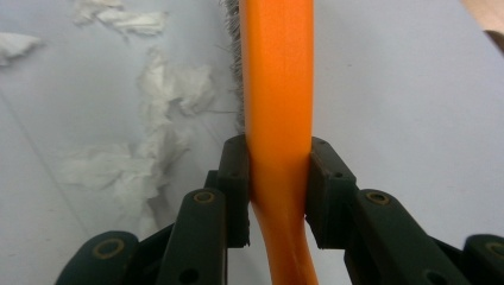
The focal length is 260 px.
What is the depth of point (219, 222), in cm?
6.1
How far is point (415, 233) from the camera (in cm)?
5.7
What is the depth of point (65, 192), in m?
0.155
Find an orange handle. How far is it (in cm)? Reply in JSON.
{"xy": [275, 20], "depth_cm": 7.9}
